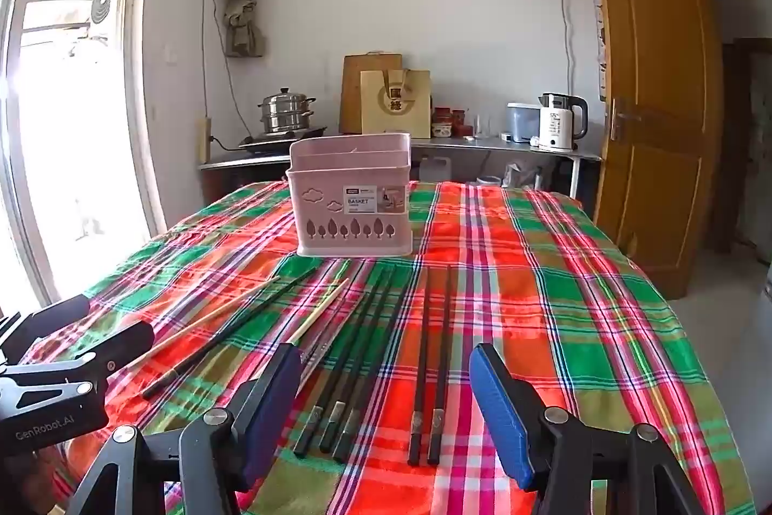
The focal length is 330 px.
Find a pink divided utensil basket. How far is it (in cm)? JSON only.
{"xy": [347, 184], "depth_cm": 36.8}
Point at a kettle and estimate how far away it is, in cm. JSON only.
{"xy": [557, 135], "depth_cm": 109.6}
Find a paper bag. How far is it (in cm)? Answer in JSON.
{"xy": [395, 98], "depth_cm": 133.4}
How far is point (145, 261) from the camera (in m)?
0.42
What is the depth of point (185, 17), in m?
1.05
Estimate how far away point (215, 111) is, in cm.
144.2
